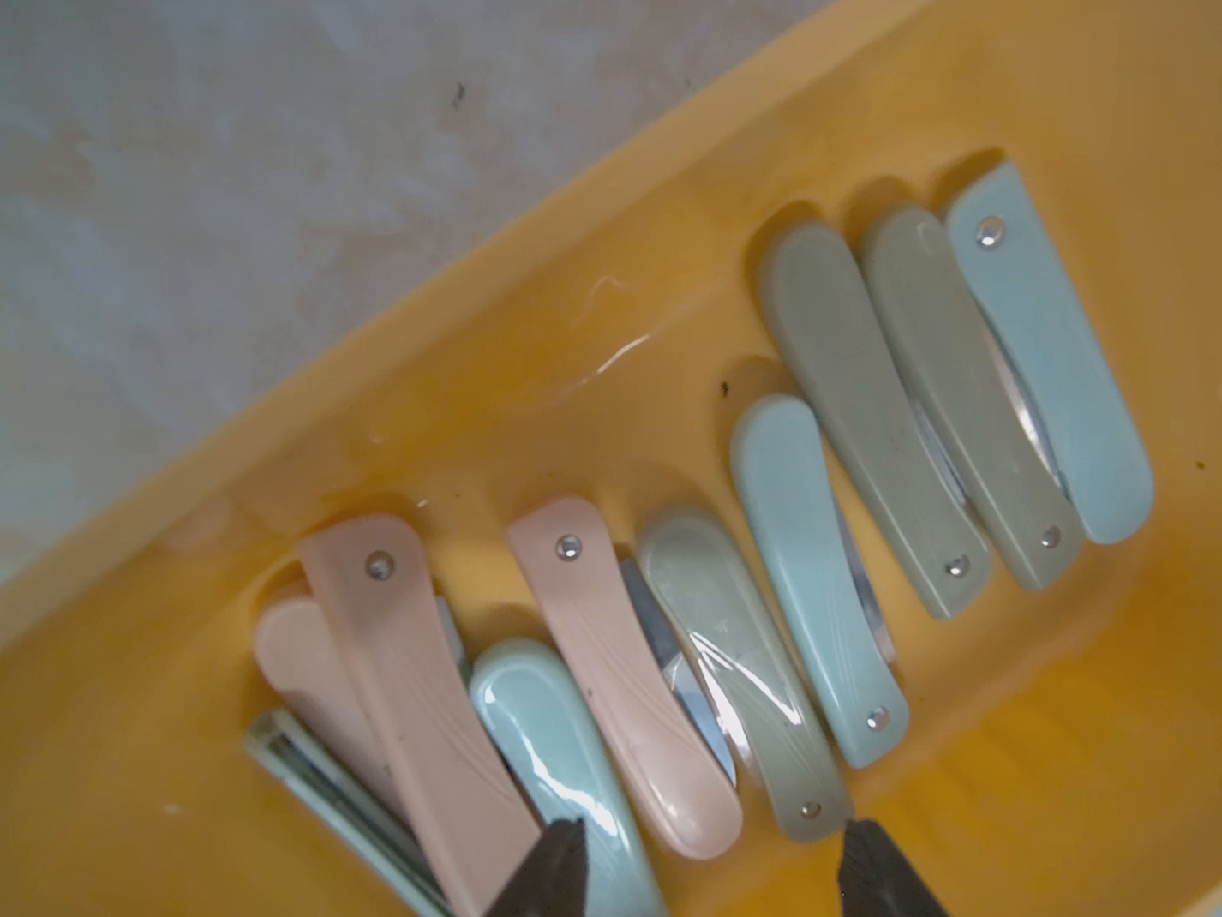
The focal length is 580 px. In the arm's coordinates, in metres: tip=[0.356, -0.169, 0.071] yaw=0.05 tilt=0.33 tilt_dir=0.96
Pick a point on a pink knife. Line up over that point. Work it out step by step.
Pink knife: pixel (638, 705)
Spot straight below the gripper: (653, 686)
Gap right in the image ≈ -0.003 m
Gap up in the image ≈ -0.004 m
Image right, in the arm's axes = (cos(yaw), sin(yaw)) = (cos(0.05), sin(0.05)) = (0.999, 0.050)
Image up, in the arm's axes = (-sin(yaw), cos(yaw)) = (-0.050, 0.999)
Move = gap right × image right + gap up × image up = -0.003 × (0.999, 0.050) + (-0.004) × (-0.050, 0.999) = (-0.003, -0.004) m
New position = tip + move = (0.356, -0.169) + (-0.003, -0.004) = (0.353, -0.173) m
Length of the move = √((-0.003)² + (-0.004)²) = 0.005 m
Lined up already (within 0.02 m)? 0.005 < 0.02, so yes
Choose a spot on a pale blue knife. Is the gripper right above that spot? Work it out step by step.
Pale blue knife: pixel (567, 787)
Spot straight below the gripper: (653, 686)
Gap right in the image ≈ -0.021 m
Gap up in the image ≈ -0.020 m
Image right, in the arm's axes = (cos(yaw), sin(yaw)) = (cos(0.05), sin(0.05)) = (0.999, 0.050)
Image up, in the arm's axes = (-sin(yaw), cos(yaw)) = (-0.050, 0.999)
Move = gap right × image right + gap up × image up = -0.021 × (0.999, 0.050) + (-0.020) × (-0.050, 0.999) = (-0.020, -0.021) m
New position = tip + move = (0.356, -0.169) + (-0.020, -0.021) = (0.336, -0.190) m
Length of the move = √((-0.020)² + (-0.021)²) = 0.029 m
Lined up (within 0.02 m)? 0.029 ≥ 0.02, so no
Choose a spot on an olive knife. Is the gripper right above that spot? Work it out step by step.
Olive knife: pixel (753, 678)
Spot straight below the gripper: (653, 686)
Gap right in the image ≈ 0.024 m
Gap up in the image ≈ 0.001 m
Image right, in the arm's axes = (cos(yaw), sin(yaw)) = (cos(0.05), sin(0.05)) = (0.999, 0.050)
Image up, in the arm's axes = (-sin(yaw), cos(yaw)) = (-0.050, 0.999)
Move = gap right × image right + gap up × image up = 0.024 × (0.999, 0.050) + 0.001 × (-0.050, 0.999) = (0.024, 0.002) m
New position = tip + move = (0.356, -0.169) + (0.024, 0.002) = (0.380, -0.167) m
Length of the move = √(0.024² + 0.002²) = 0.024 m
Lined up (within 0.02 m)? 0.024 ≥ 0.02, so no
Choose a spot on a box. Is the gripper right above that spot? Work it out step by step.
Box: pixel (1190, 144)
Spot straight below the gripper: (653, 686)
Gap right in the image ≈ 0.094 m
Gap up in the image ≈ 0.106 m
Image right, in the arm's axes = (cos(yaw), sin(yaw)) = (cos(0.05), sin(0.05)) = (0.999, 0.050)
Image up, in the arm's axes = (-sin(yaw), cos(yaw)) = (-0.050, 0.999)
Move = gap right × image right + gap up × image up = 0.094 × (0.999, 0.050) + 0.106 × (-0.050, 0.999) = (0.089, 0.111) m
New position = tip + move = (0.356, -0.169) + (0.089, 0.111) = (0.445, -0.058) m
Length of the move = √(0.089² + 0.111²) = 0.142 m
Lined up (within 0.02 m)? 0.142 ≥ 0.02, so no
